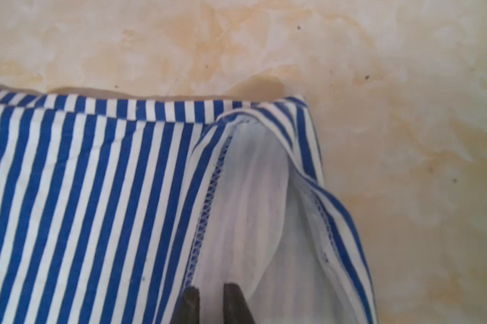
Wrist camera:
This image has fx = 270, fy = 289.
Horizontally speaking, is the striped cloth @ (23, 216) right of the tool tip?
No.
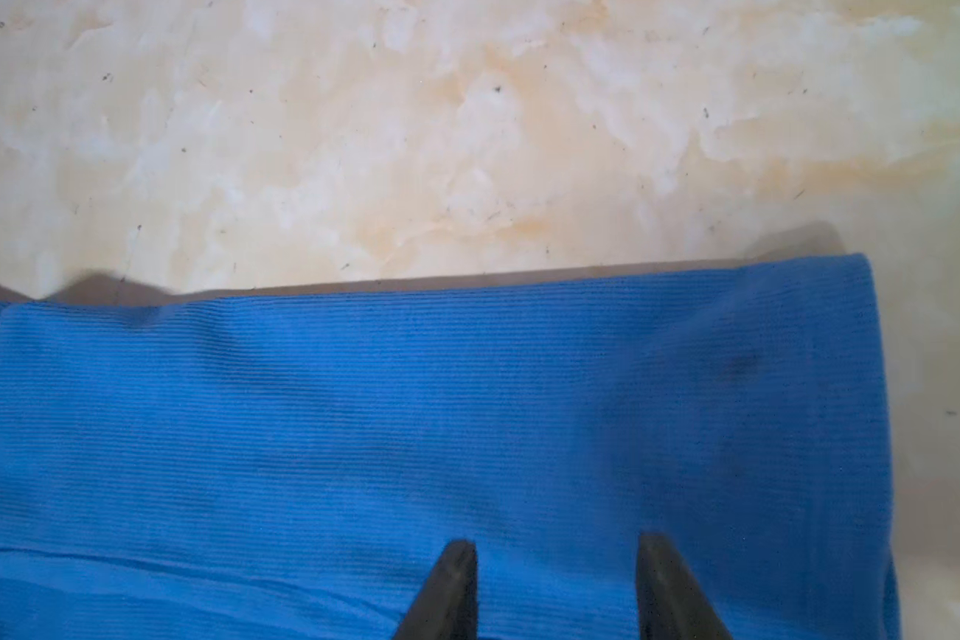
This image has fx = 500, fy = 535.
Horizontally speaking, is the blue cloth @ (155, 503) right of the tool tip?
No.
